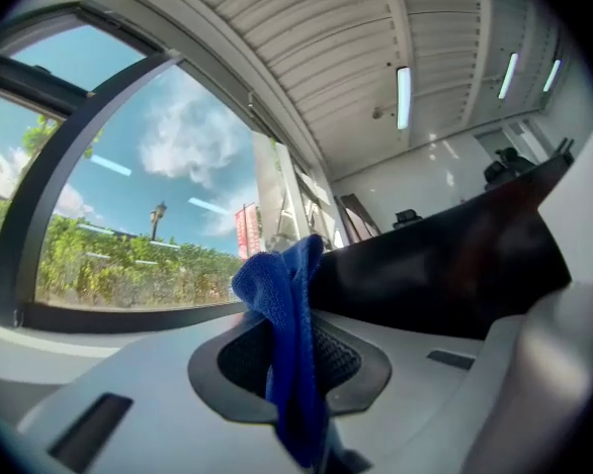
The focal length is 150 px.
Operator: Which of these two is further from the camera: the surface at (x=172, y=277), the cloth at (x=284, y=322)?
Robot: The surface at (x=172, y=277)
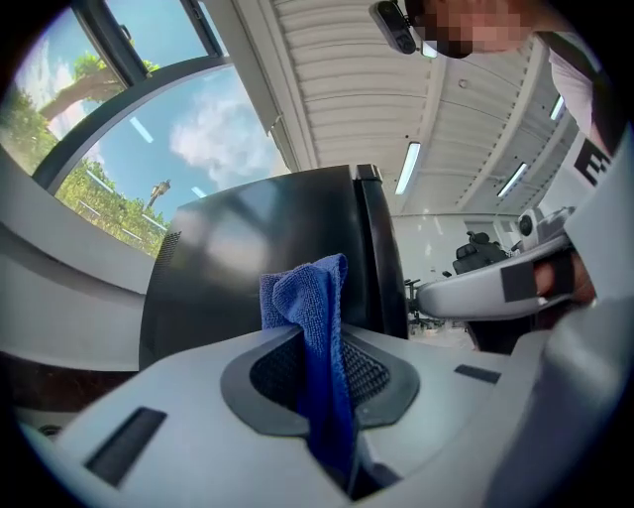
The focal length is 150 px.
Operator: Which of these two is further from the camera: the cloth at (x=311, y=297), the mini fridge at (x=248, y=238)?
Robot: The mini fridge
